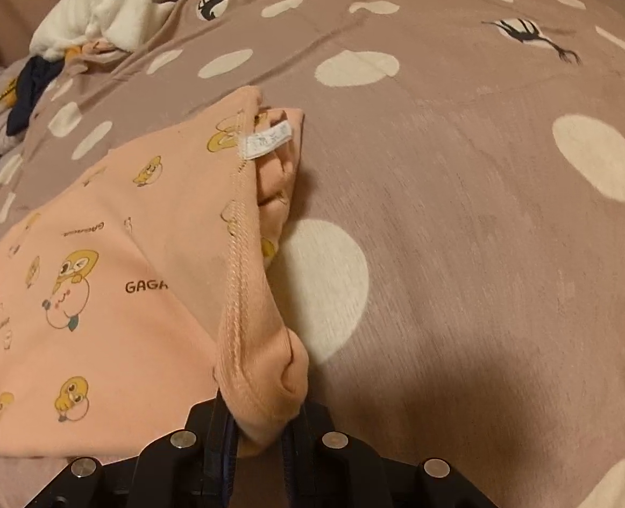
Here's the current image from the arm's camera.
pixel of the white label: (266,141)
